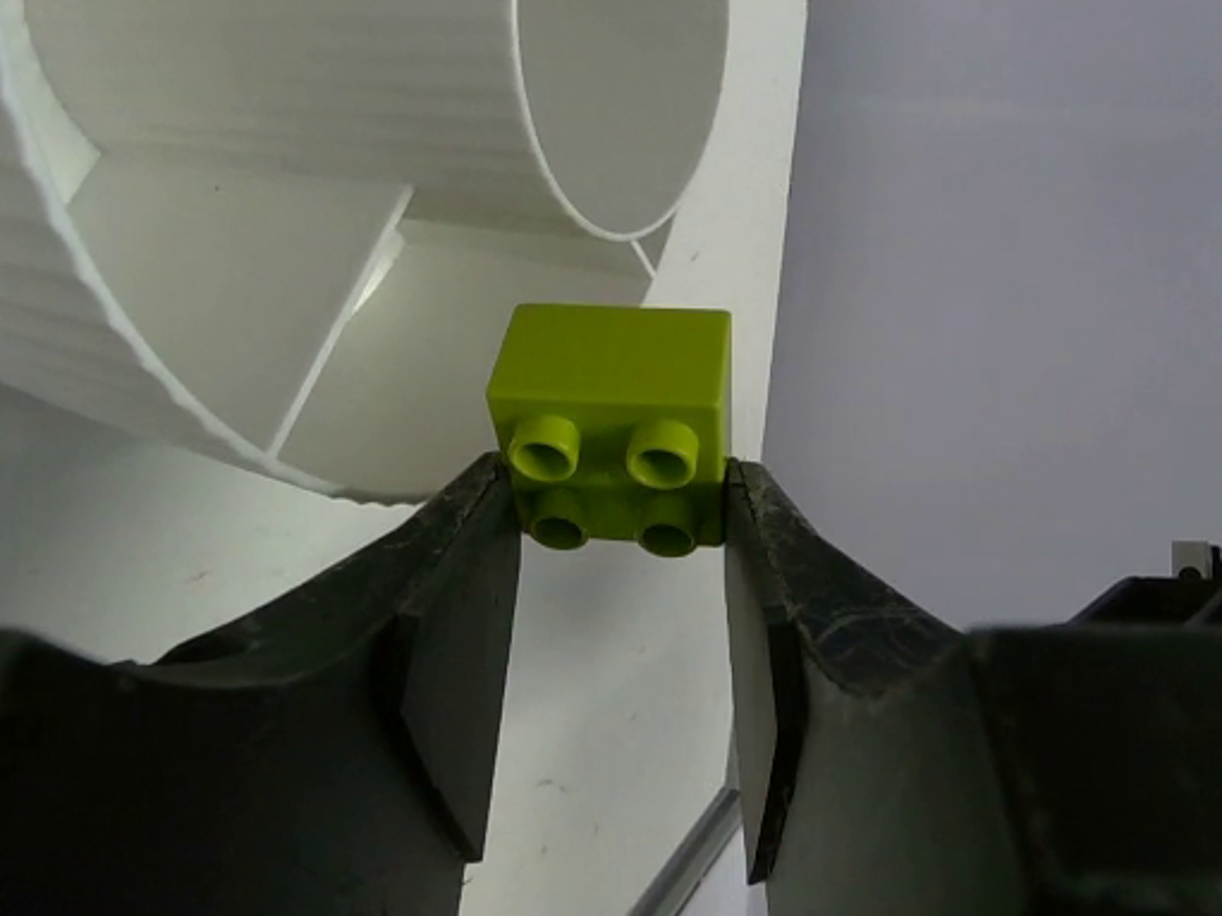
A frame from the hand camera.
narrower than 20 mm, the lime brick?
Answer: No
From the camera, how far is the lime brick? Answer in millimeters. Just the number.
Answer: 124
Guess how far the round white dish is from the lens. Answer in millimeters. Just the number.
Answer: 124
